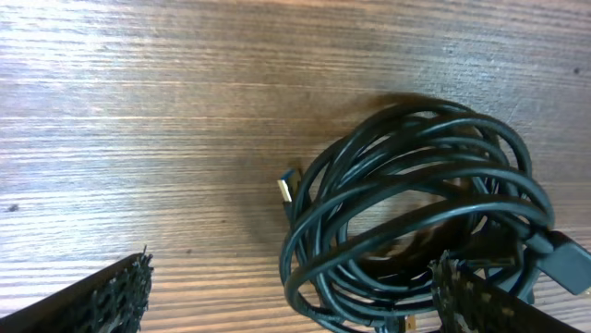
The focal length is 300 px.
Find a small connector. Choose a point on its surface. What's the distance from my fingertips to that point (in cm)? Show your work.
Where the fingertips would meet: at (293, 273), depth: about 9.5 cm
Small connector: at (288, 183), depth: about 15.0 cm
Ahead = object depth - fingertip depth = 15.0 - 9.5 = 5.5 cm
Right of the fingertips: about -0.3 cm
Down from the fingertips: about -2.6 cm
Total distance = sqrt(ahead^2 + right^2 + down^2) = sqrt(5.5^2 + (-0.3)^2 + (-2.6)^2) = 6.1 cm
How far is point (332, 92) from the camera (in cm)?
13.7
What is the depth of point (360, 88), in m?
0.138
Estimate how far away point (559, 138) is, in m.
0.170
